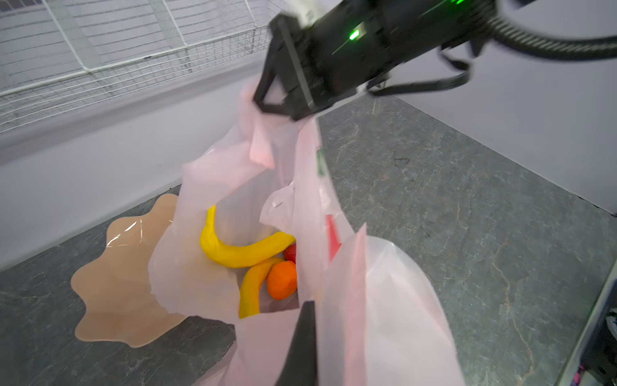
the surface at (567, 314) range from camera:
36 centimetres.
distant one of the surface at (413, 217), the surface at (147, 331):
The surface at (413, 217).
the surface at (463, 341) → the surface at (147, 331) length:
49 centimetres.
